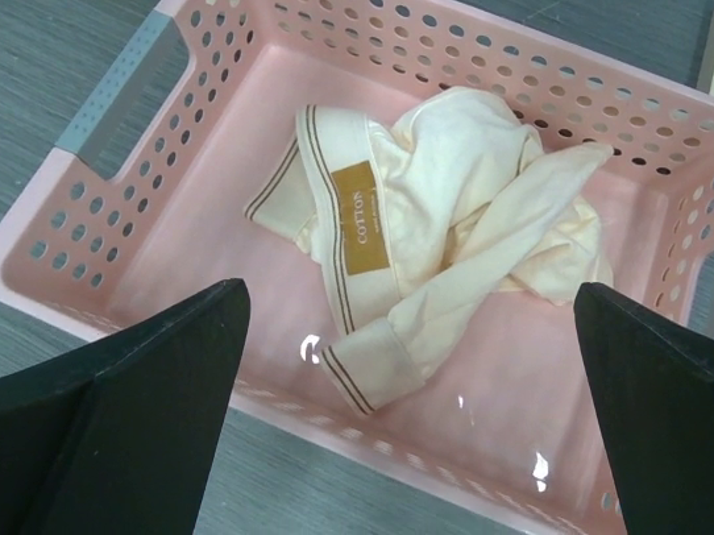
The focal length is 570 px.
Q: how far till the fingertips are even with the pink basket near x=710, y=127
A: The approach-axis offset between the TCP and the pink basket near x=710, y=127 is 5.3 in.
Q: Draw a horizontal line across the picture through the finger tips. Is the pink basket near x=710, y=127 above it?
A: Yes.
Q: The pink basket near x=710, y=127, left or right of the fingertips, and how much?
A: The sideways correction needed to align the end effector with the pink basket near x=710, y=127 is 5.8 in to the right.
